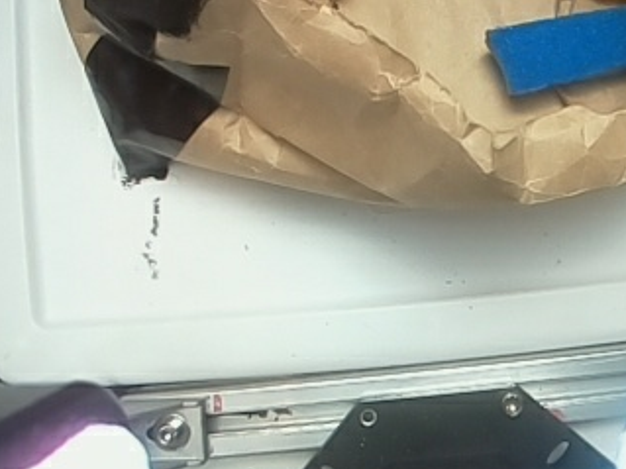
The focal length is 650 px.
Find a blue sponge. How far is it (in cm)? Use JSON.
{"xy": [542, 55], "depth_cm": 27.6}
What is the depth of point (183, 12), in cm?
18.5
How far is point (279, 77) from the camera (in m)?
0.195
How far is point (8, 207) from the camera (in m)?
0.298
